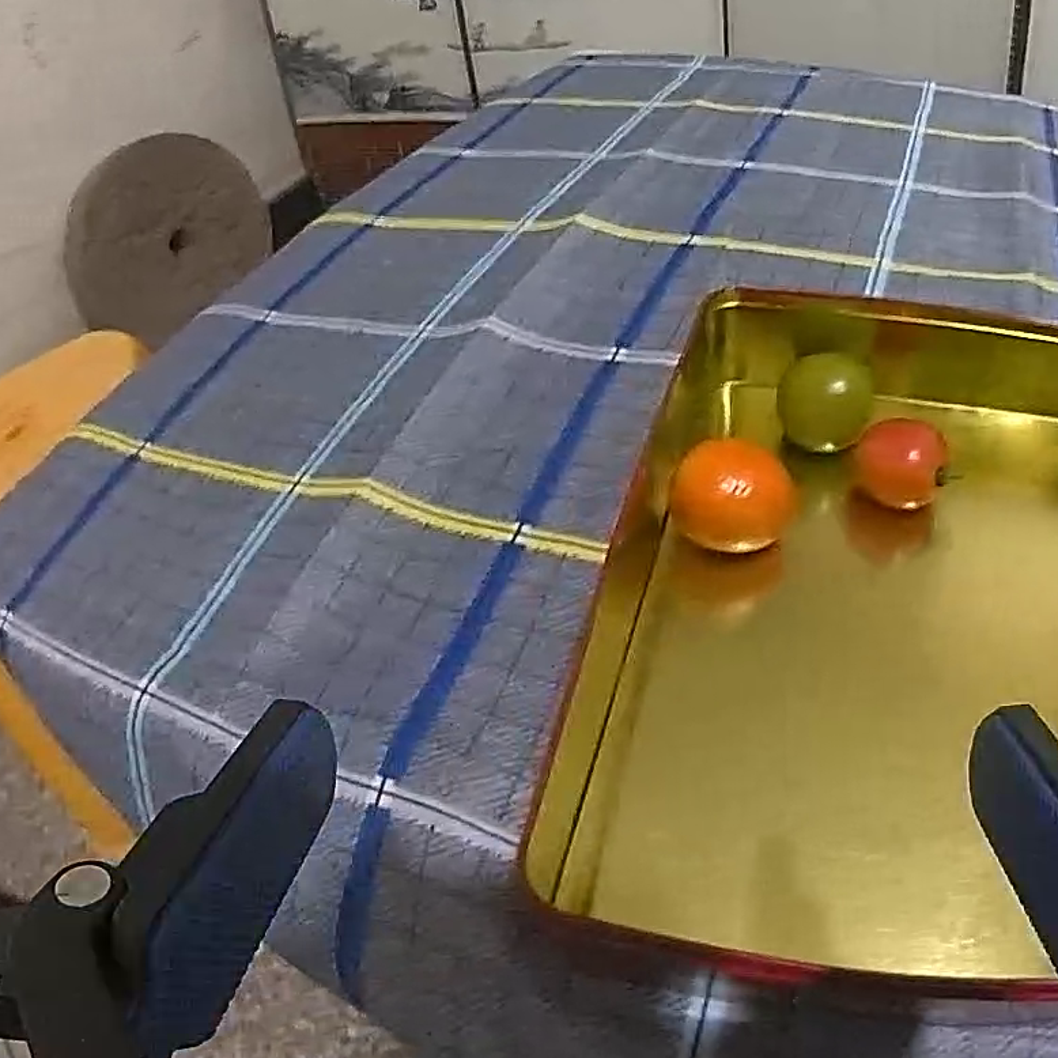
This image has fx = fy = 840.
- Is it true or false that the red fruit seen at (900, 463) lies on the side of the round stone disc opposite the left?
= true
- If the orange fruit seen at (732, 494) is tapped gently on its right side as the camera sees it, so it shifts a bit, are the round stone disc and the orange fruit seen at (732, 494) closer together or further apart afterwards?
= closer together
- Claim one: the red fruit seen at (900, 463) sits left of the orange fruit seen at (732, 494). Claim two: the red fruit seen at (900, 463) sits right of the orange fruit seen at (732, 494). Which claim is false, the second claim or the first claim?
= the first claim
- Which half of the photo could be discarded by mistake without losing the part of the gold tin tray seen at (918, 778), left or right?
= left
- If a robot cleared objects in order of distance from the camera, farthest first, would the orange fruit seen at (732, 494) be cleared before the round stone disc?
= no
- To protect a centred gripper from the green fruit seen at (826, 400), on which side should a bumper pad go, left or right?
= right
